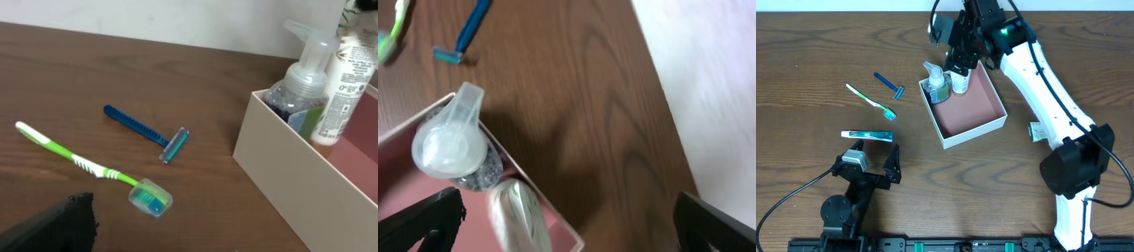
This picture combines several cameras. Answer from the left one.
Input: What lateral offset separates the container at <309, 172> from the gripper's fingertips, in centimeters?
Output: 6.6cm right.
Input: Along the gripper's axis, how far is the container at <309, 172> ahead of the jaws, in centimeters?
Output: About 14.6cm.
